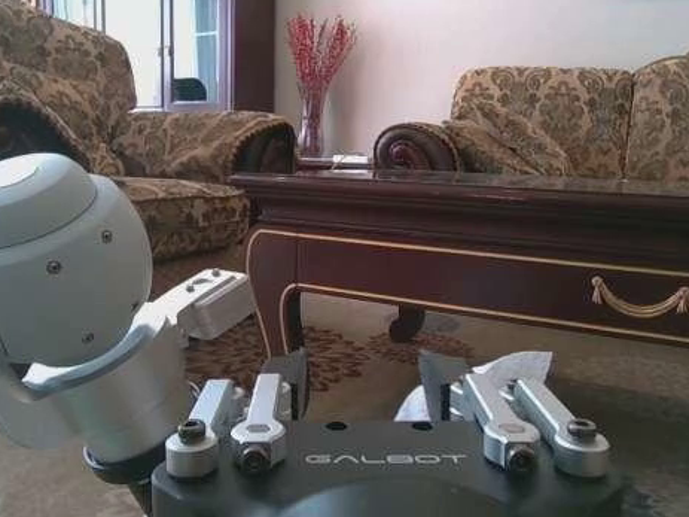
Operator: Pixel 148,78 is how far from the camera (metres)? Digits only.
Robot: 3.25
Operator: Give the depth of pixel 216,189 relative to the camera. Give it in metres. Digits only.
Robot: 1.56
Operator: Depth order question: does pixel 537,206 come after pixel 567,383 going away from the camera? (yes/no)
Robot: no
Operator: how much further is pixel 537,219 than pixel 121,335 from the cam
Give it in metres. Digits only.
Robot: 0.57
